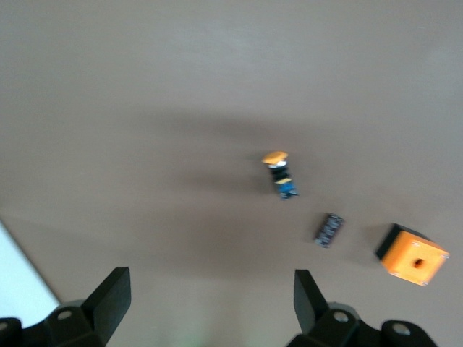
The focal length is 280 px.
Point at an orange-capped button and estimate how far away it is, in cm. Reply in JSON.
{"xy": [278, 170], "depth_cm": 47.4}
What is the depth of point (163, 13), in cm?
42.5
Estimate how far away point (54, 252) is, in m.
0.553
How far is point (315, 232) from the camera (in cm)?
54.1
